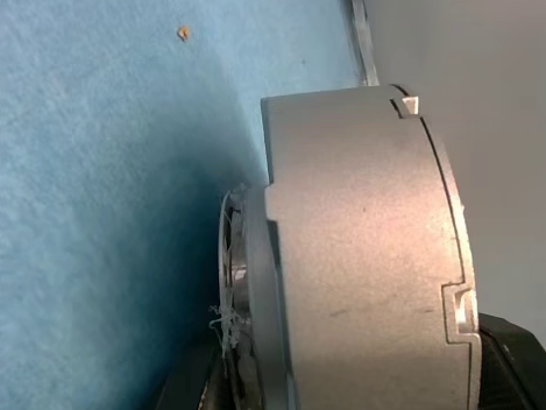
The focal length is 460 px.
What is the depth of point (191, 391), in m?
0.073
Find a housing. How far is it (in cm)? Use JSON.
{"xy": [360, 299], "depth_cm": 6.9}
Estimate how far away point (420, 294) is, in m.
0.069
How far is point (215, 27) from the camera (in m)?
0.142
